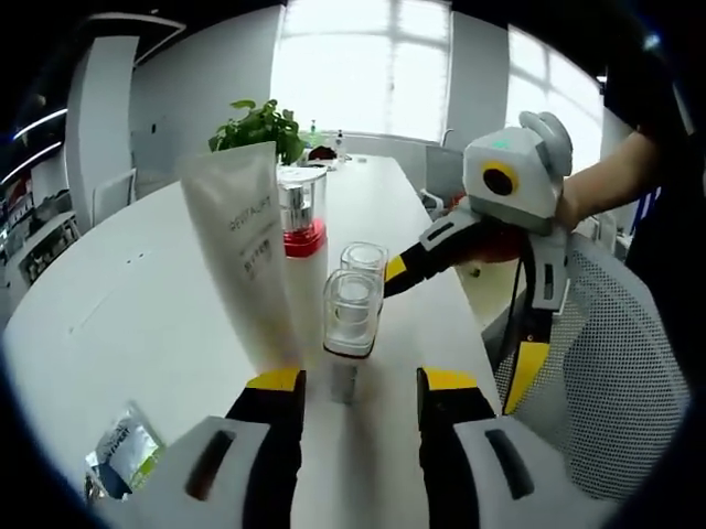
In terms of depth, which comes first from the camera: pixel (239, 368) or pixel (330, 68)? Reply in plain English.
Measured from the camera, the closer of pixel (239, 368) and pixel (330, 68) is pixel (239, 368).

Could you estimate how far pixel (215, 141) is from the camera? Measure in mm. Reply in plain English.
Pixel (215, 141) appears at a camera distance of 679 mm.

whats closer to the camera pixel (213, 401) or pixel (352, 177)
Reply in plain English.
Between pixel (352, 177) and pixel (213, 401), the nearer to the camera turns out to be pixel (213, 401).

